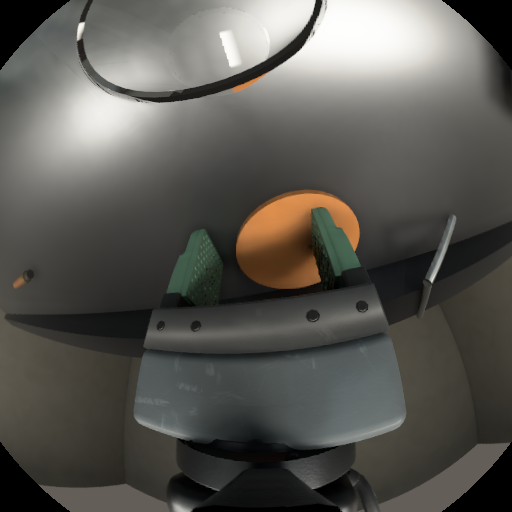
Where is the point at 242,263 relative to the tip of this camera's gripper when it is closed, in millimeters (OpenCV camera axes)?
(-14, 17, 12)

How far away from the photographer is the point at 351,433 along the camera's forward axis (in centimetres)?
3.1

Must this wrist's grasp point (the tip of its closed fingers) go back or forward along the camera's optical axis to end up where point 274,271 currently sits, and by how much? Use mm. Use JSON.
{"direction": "forward", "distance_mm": 22}

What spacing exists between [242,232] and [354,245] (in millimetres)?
88

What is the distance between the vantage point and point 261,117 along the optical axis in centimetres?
7.7

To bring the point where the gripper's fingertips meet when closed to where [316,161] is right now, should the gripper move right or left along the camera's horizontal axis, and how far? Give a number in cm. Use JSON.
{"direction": "right", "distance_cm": 3.0}

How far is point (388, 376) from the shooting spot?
38mm

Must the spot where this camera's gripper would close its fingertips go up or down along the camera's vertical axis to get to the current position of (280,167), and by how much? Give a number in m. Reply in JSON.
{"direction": "up", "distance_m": 0.038}

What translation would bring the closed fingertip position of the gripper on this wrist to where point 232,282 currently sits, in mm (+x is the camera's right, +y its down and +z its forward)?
(-25, 35, 39)

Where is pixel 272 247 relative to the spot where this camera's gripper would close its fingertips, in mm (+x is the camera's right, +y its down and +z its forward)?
(8, 6, 2)

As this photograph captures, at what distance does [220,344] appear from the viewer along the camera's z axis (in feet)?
0.20

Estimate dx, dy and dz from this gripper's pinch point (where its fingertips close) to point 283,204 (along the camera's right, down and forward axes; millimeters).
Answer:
(12, -19, -22)

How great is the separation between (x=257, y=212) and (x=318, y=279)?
90 millimetres

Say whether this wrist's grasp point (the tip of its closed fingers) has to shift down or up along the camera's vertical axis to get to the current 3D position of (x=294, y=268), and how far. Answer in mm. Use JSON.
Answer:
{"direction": "down", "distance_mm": 22}

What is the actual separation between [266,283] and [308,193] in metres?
0.09

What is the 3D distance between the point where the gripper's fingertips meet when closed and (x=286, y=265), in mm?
32

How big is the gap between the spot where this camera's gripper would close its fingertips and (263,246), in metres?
0.005

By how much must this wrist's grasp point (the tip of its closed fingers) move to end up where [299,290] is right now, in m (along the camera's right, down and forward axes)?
(0.037, 0.044, 0.045)

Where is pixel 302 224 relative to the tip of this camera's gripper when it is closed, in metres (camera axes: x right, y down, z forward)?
(0.026, -0.009, -0.011)

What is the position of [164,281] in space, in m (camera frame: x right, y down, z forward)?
(-0.086, 0.024, 0.164)
